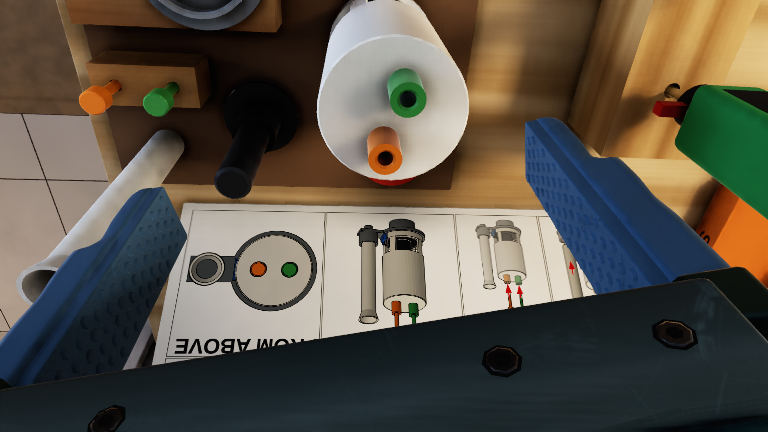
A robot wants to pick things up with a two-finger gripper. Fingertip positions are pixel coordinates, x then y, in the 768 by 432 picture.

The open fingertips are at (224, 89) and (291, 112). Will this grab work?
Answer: No

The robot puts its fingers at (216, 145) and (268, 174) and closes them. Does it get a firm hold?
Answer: Yes

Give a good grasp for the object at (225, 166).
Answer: [[211, 144], [275, 171]]

